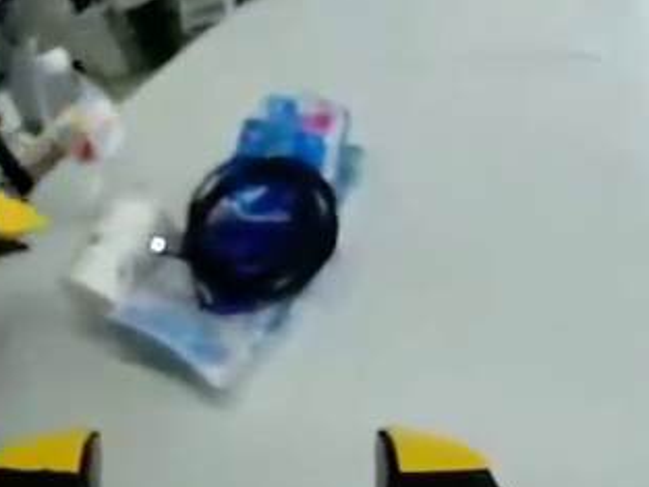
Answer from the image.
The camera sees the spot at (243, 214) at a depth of 290 millimeters.
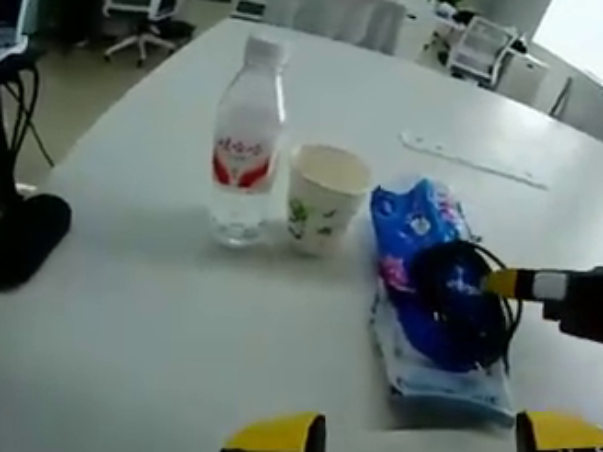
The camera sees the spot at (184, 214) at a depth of 361 millimeters.
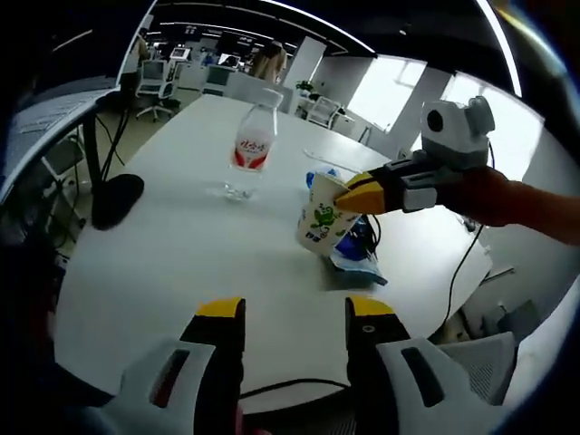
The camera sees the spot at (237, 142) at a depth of 237 millimeters.
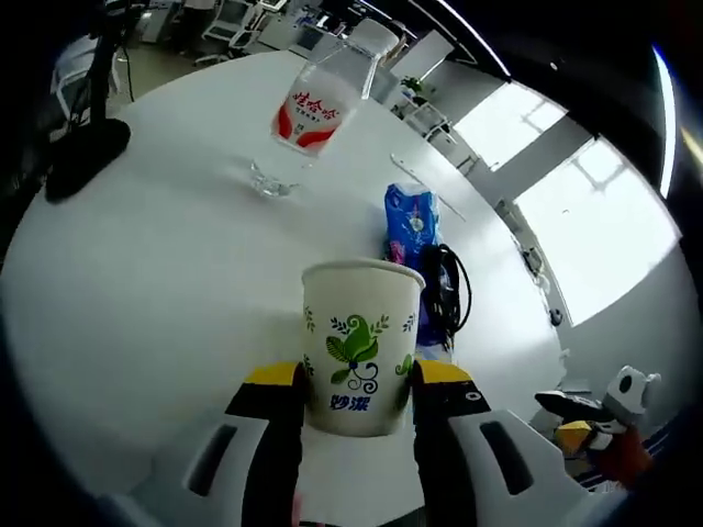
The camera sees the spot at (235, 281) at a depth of 144 millimeters.
